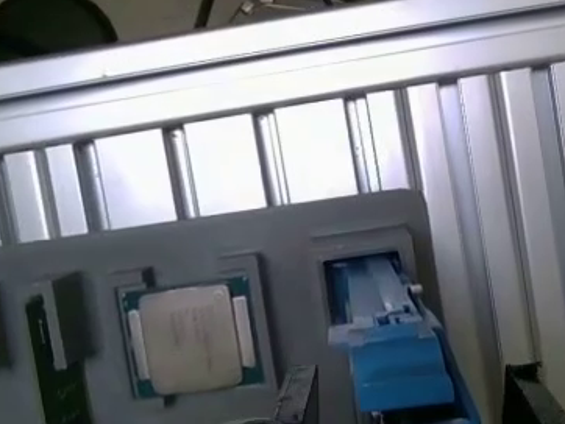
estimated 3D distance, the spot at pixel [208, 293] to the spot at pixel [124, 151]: 75 millimetres
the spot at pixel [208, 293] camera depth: 256 millimetres
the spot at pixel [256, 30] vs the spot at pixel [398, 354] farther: the spot at pixel [256, 30]
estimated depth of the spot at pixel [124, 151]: 279 millimetres
